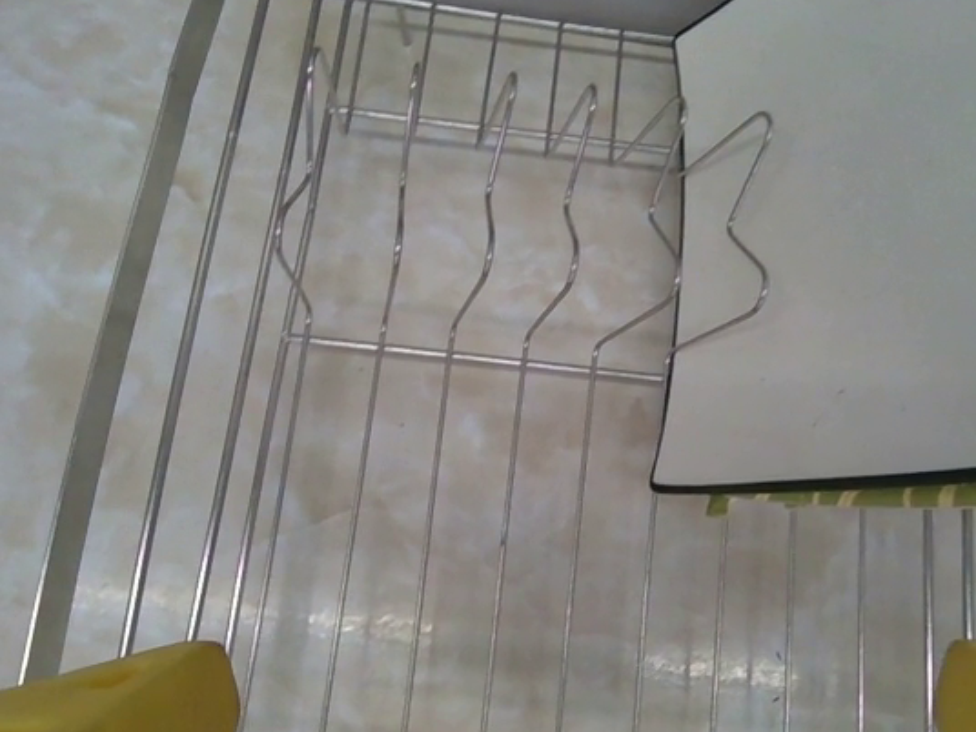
required lateral move for the white square plate at column 911, row 235:
Right
the dish rack at column 456, row 355 L-R distance from jaws:
Left: 0.058 meters
the white square plate at column 911, row 235 vertical misalignment, end effector frame:
Up: 0.025 meters
